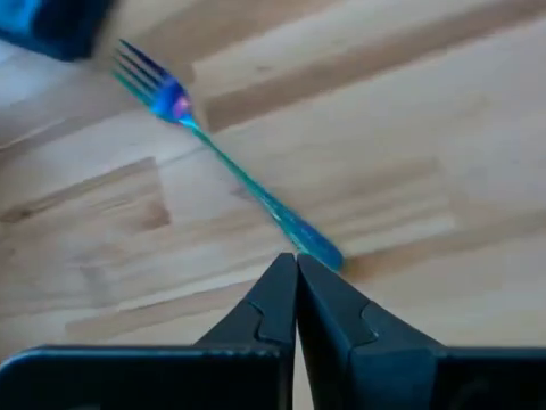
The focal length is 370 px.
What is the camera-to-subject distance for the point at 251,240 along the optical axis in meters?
0.22

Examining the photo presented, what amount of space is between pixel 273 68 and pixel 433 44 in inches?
3.32

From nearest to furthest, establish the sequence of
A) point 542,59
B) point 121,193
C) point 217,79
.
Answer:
point 542,59 → point 217,79 → point 121,193

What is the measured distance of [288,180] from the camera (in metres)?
0.21

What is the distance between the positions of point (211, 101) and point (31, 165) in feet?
0.47

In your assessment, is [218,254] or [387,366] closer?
[387,366]

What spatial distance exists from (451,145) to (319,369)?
0.15 m

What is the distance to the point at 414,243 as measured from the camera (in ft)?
0.65

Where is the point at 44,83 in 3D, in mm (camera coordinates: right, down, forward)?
(-157, -84, 250)

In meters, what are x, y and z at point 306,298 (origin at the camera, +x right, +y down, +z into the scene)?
(0.008, 0.022, 0.086)

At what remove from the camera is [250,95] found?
8.36 inches

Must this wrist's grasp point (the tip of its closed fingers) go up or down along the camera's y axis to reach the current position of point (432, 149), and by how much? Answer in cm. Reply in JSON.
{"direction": "up", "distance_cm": 4.8}

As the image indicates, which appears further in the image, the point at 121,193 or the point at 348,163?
the point at 121,193

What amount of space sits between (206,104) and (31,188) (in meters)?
0.15

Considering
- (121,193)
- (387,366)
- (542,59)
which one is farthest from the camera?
(121,193)

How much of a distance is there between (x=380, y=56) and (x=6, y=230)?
0.28m

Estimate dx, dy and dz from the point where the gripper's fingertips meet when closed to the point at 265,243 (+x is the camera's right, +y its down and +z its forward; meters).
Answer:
(-0.013, 0.002, 0.107)

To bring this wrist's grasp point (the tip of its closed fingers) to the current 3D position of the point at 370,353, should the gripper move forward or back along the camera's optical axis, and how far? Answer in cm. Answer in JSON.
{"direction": "back", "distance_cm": 5.4}

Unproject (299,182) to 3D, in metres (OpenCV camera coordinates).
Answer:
(0.015, -0.012, 0.209)

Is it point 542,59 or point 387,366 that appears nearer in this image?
point 387,366

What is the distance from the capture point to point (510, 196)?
0.18m

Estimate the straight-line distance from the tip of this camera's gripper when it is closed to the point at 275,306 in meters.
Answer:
0.04

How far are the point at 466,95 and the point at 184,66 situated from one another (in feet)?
0.52

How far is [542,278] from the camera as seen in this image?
183 mm

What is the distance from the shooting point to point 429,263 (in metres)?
0.20

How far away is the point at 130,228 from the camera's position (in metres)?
0.24

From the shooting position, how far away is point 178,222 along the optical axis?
0.23 meters
